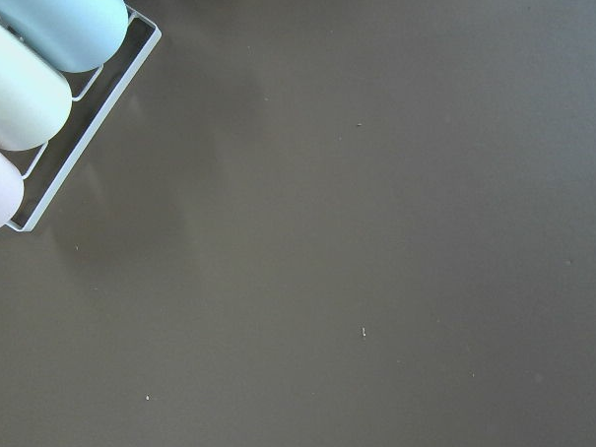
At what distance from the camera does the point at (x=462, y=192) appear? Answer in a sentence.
I'd say 16.8in.
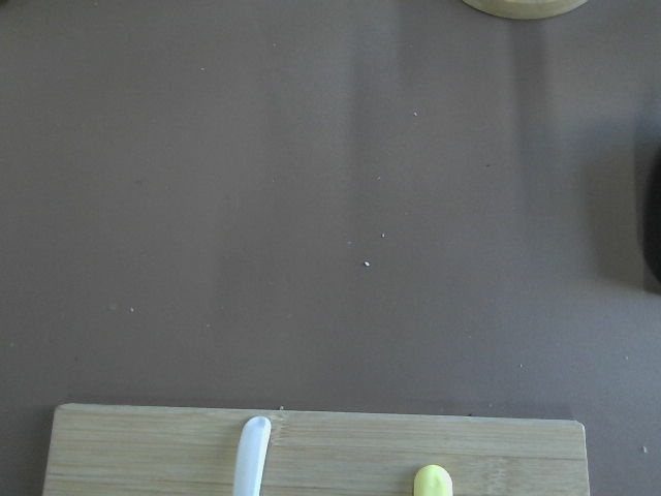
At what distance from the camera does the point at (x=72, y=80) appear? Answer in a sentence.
I'd say 15.0in.
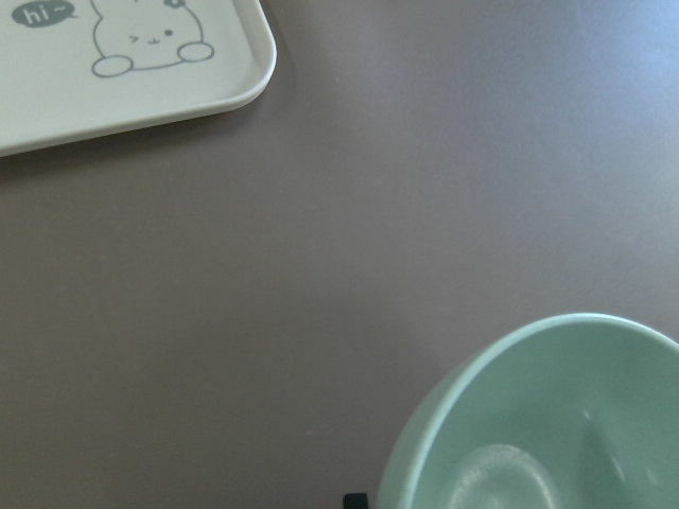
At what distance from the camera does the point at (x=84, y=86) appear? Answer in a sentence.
I'd say 9.3in.
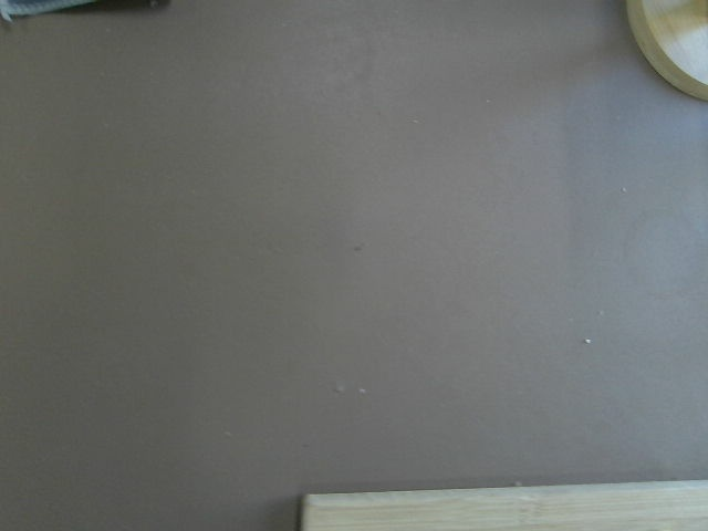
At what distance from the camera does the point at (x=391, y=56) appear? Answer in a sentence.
I'd say 14.7in.
